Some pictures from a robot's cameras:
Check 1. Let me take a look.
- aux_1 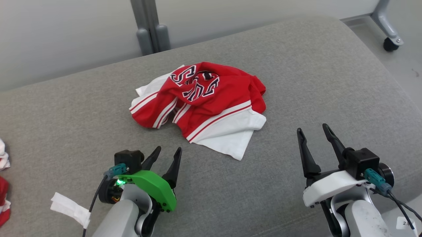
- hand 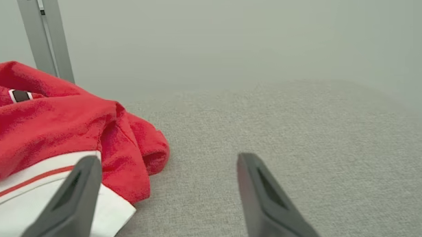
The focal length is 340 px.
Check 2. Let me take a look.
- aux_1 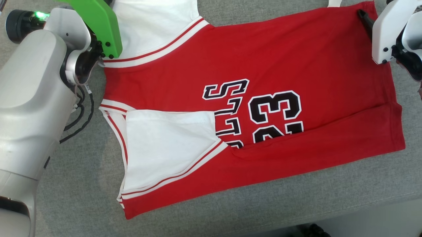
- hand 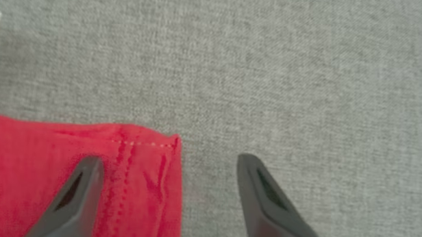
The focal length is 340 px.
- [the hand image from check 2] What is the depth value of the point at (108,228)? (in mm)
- about 95 millimeters
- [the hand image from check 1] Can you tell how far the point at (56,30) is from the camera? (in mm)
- about 680 millimeters
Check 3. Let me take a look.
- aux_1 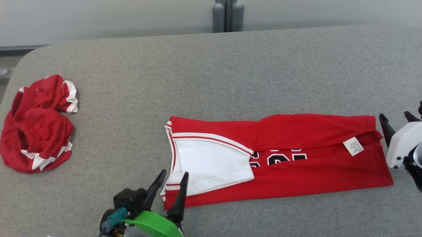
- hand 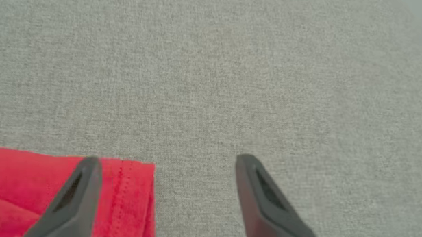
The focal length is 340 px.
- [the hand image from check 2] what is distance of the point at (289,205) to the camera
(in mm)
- about 87 millimeters
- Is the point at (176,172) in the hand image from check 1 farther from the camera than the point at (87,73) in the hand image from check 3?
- yes
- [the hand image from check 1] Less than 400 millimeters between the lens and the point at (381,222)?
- yes
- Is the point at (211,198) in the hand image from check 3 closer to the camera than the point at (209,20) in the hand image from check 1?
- yes
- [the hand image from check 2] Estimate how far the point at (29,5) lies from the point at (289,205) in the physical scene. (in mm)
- about 96 millimeters
